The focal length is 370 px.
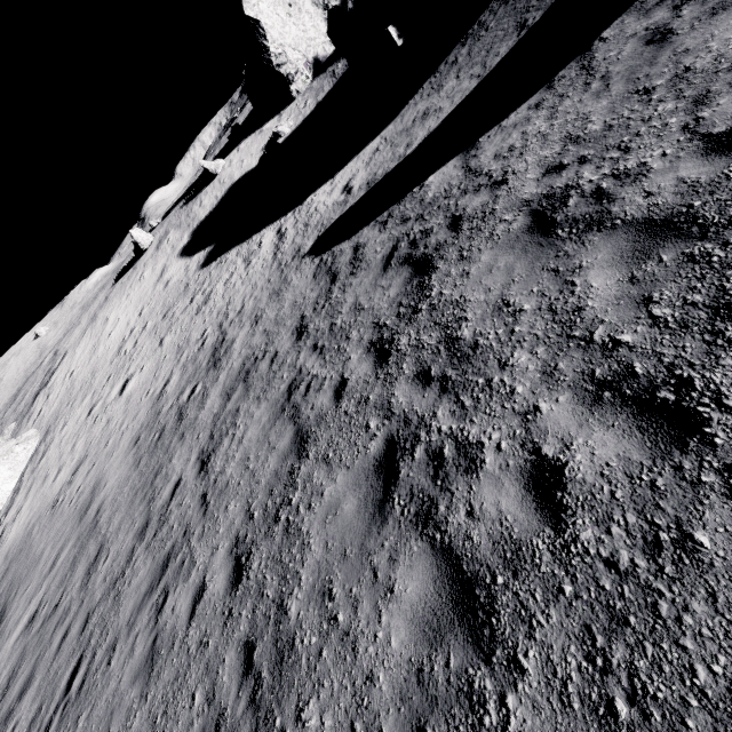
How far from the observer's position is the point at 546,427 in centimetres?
344

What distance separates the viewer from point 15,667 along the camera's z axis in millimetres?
9578

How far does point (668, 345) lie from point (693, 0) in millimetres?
6947

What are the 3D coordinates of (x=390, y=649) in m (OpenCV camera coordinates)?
(0.22, 2.52, 3.25)

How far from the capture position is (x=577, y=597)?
8.33 feet

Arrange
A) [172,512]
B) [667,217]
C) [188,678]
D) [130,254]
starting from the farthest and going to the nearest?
[130,254] > [172,512] > [188,678] > [667,217]

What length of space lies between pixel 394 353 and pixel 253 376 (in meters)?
5.62

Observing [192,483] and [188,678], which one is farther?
[192,483]

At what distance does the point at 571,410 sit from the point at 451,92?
14.8 metres

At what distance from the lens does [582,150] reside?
5727 millimetres

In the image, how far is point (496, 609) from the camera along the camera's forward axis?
2.85 m

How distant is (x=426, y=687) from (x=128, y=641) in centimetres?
660

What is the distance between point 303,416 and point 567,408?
4815 mm

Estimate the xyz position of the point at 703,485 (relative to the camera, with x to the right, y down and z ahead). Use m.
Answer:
(2.22, 0.79, 2.40)

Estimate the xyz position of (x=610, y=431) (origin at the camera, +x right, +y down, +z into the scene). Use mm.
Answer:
(2013, 542, 3018)

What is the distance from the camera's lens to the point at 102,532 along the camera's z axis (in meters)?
10.9

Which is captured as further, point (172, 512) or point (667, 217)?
point (172, 512)

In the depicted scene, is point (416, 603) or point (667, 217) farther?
point (667, 217)

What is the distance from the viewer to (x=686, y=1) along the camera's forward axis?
19.8 feet

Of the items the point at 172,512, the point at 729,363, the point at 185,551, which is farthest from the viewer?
the point at 172,512

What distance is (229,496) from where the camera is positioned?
7.23m

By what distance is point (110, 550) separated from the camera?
9859mm

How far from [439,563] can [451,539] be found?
0.24 meters
